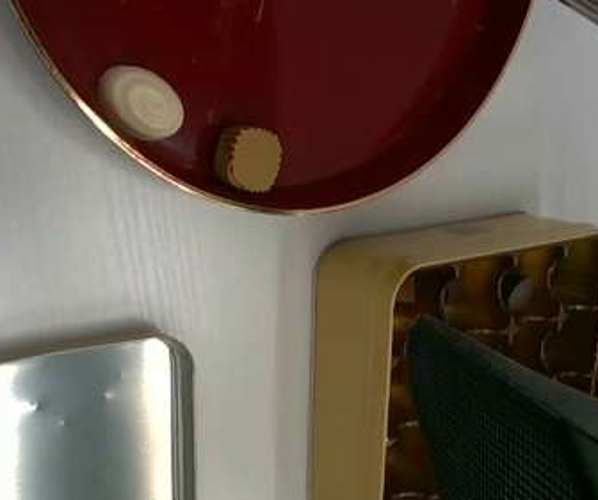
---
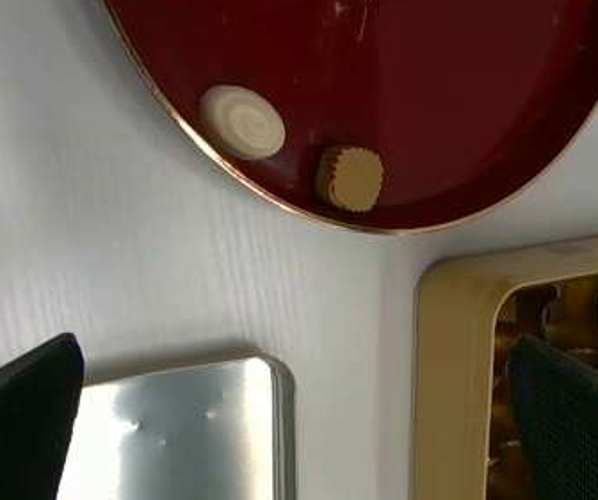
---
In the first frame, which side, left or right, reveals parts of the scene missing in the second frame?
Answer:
Right
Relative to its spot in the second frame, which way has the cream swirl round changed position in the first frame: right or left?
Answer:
Left
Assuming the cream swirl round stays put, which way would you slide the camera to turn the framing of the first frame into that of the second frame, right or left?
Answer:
Left
